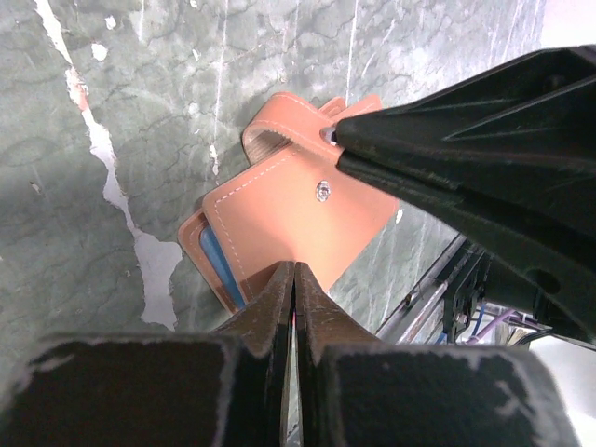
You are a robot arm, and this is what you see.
does the gripper's pointing line pass within 1.8 inches of the card holder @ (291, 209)
Return a boolean. true
how far ahead along the gripper direction is the card holder 0.5 inches
